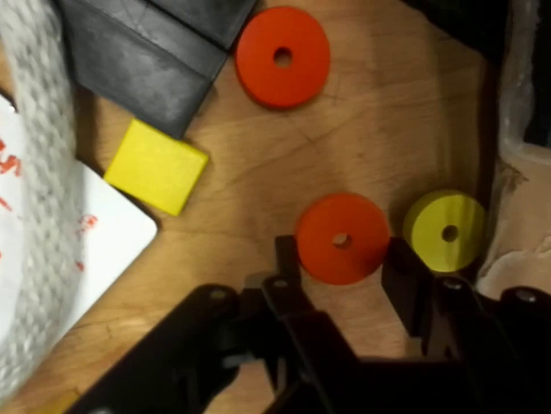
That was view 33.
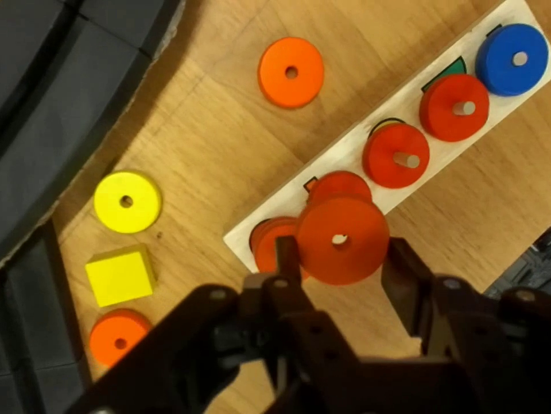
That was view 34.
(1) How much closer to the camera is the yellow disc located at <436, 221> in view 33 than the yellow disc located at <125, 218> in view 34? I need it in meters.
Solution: 0.058 m
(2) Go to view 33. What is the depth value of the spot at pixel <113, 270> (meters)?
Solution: approximately 0.173 m
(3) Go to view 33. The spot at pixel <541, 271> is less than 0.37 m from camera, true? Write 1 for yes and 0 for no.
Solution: 1
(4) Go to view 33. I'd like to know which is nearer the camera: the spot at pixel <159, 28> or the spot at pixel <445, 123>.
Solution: the spot at pixel <159, 28>
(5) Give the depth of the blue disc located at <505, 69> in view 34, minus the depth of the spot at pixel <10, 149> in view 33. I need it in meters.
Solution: 0.074 m
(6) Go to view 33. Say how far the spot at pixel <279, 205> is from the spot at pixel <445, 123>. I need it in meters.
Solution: approximately 0.079 m
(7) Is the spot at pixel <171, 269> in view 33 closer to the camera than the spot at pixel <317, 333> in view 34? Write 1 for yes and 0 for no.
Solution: 0
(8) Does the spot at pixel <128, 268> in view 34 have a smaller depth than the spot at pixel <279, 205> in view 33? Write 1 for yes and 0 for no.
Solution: 0
